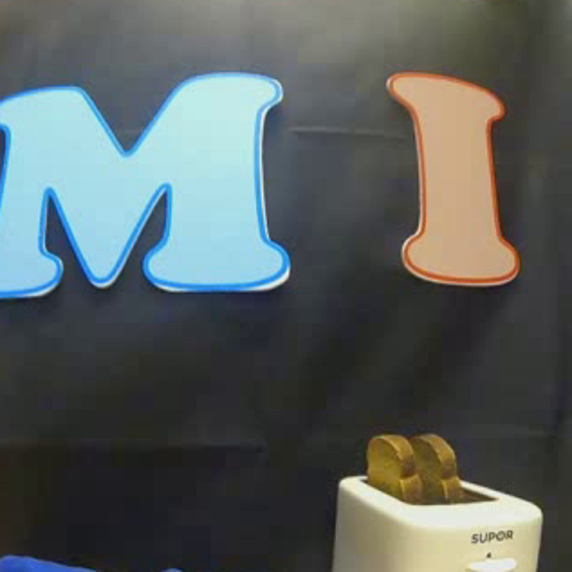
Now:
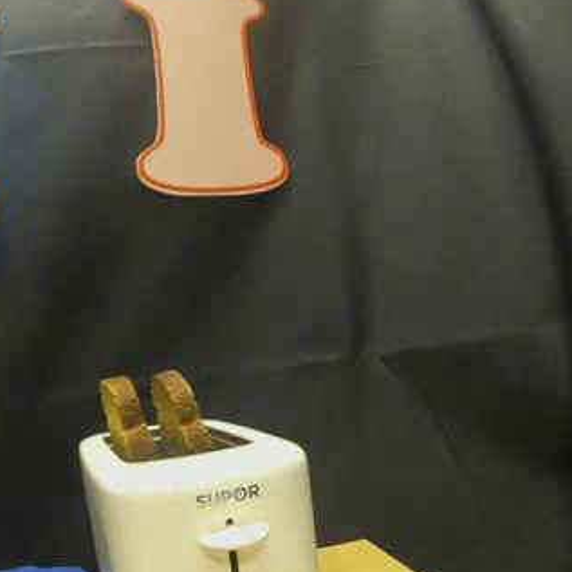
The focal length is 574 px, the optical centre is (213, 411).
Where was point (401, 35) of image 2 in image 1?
out of view
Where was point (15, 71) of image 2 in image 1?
[298, 146]
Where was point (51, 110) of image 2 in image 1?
[334, 190]
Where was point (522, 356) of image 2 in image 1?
out of view
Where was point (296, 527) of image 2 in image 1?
[528, 567]
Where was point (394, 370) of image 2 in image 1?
out of view
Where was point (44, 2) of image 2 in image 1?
[317, 80]
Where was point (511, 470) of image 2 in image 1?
out of view
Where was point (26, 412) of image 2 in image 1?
[289, 450]
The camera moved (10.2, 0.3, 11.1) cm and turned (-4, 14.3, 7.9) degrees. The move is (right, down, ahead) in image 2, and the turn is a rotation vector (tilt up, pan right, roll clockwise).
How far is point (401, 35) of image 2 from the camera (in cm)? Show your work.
Match in image 1: out of view, so can't triangulate
Depth by eye: about 53.3 cm
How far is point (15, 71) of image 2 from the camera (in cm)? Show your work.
Match in image 1: (298, 146)
Lens distortion: too large to triangulate
Depth by eye: about 45.7 cm
